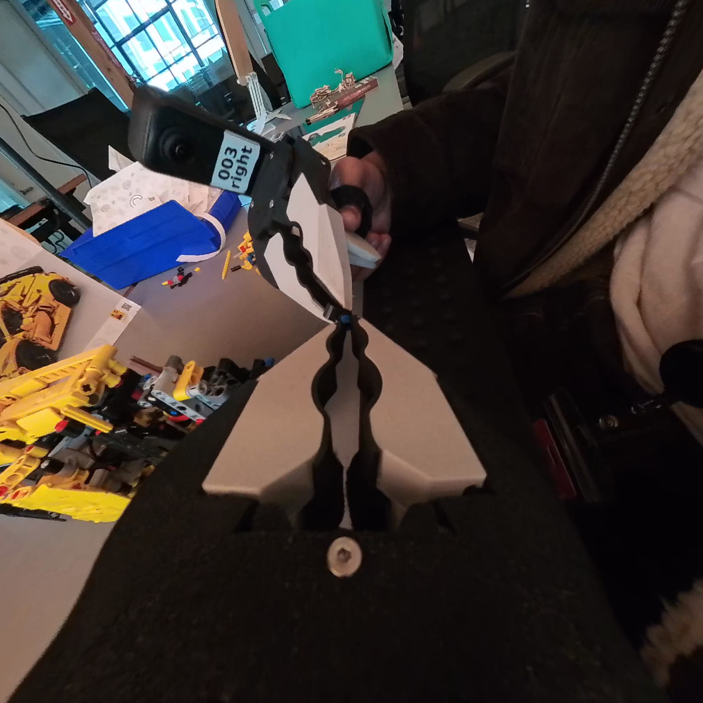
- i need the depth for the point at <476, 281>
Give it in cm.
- 23.5 cm
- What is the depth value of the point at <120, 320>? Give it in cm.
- 48.6 cm
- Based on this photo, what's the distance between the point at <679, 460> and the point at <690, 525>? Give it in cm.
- 3.1 cm
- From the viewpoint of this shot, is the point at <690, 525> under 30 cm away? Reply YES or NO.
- YES
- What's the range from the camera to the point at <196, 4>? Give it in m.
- 4.828 m
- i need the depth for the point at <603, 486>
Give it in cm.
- 15.9 cm
